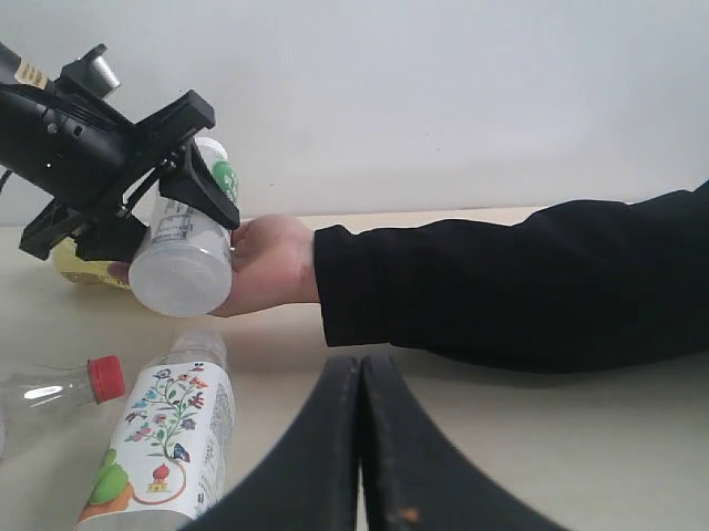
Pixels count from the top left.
shift to point the gripper at the label at x=163, y=464 (millimetres): 95 left and 126 down
the red cap at x=104, y=370 sideways distance from gripper (millimetres): 176 left
jaw tips to the red cap at x=104, y=370 forward along the gripper's axis (millimetres): 237
gripper advance to level with the label at x=163, y=464 (millimetres): 120
